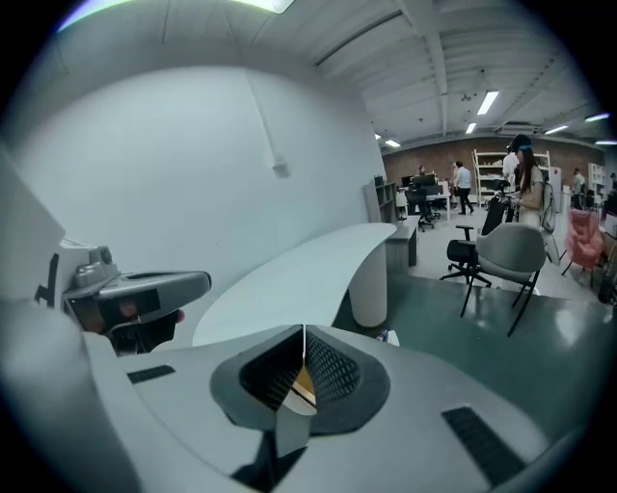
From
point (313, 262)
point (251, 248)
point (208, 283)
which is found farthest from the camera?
point (251, 248)

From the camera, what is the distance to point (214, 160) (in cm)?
61.7

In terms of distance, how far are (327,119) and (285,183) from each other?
882 mm

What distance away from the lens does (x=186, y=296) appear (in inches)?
4.54

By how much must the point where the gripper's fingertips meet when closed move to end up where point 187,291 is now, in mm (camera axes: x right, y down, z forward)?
(-108, -15, 10)

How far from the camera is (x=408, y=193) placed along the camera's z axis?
9.098ft

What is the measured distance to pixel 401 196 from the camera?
5.867 ft

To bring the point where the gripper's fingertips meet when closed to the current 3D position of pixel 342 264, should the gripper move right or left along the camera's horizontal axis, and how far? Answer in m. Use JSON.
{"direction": "right", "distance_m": 0.156}

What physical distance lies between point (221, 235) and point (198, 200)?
0.691 ft

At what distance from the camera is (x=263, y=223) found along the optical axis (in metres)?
0.839

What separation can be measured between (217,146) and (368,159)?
5.637ft

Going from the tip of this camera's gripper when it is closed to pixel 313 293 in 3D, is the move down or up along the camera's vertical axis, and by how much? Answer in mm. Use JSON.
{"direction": "down", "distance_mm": 80}

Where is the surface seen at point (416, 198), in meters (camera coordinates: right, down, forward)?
(2.460, -1.191, 2.683)

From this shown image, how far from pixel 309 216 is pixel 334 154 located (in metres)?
0.674

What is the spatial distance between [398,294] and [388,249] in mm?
506

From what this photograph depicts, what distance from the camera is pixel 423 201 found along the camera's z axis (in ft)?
8.570

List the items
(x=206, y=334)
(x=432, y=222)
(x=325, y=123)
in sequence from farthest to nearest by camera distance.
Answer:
(x=432, y=222), (x=325, y=123), (x=206, y=334)

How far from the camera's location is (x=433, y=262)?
1780mm

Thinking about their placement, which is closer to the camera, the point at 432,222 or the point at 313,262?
the point at 313,262

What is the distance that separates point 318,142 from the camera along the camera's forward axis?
1.048m

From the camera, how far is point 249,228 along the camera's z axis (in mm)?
787

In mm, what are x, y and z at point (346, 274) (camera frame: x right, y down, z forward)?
(143, 80, 504)

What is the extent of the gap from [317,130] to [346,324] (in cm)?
166.5

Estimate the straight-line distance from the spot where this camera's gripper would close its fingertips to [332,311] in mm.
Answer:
289

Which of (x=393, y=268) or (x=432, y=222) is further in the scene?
(x=432, y=222)

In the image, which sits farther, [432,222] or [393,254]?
[432,222]

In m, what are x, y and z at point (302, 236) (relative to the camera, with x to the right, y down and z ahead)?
(-0.027, -0.113, 1.029)
